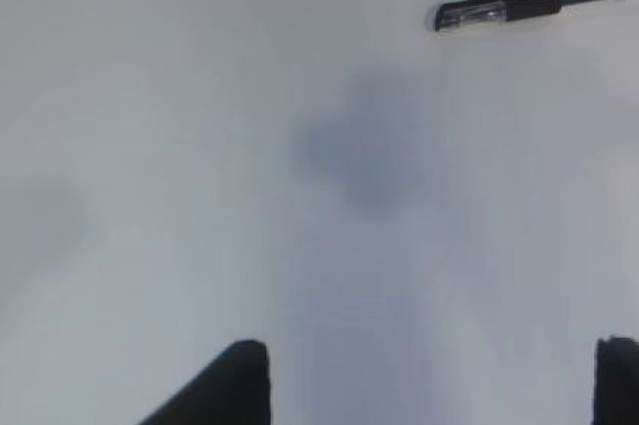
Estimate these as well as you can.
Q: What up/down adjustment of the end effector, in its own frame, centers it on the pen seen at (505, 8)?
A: up: 3.5 centimetres
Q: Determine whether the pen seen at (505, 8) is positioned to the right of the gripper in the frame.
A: yep
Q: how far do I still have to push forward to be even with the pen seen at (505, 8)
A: 26.5 centimetres
